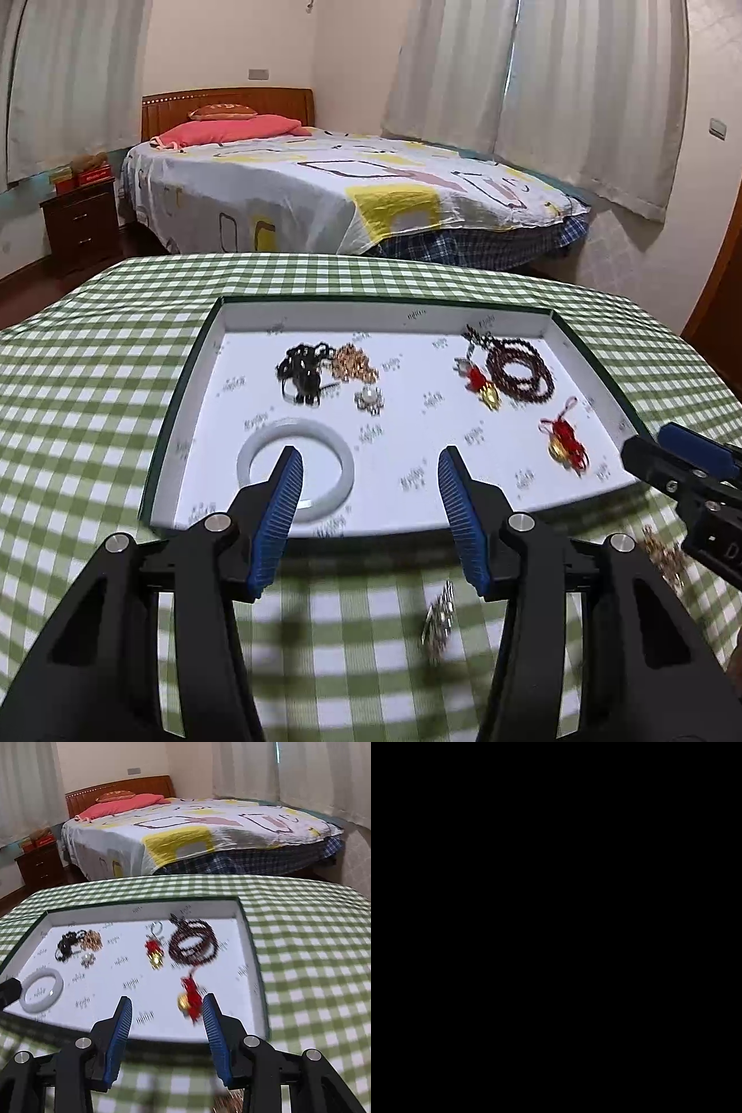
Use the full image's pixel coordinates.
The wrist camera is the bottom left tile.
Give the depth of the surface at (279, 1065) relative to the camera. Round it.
6 centimetres
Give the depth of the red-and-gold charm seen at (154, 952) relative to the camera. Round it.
26 centimetres
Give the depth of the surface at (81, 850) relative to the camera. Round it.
123 centimetres
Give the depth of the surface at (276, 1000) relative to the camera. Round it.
20 centimetres
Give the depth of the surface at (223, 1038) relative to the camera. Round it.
8 centimetres
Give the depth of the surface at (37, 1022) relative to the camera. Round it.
15 centimetres
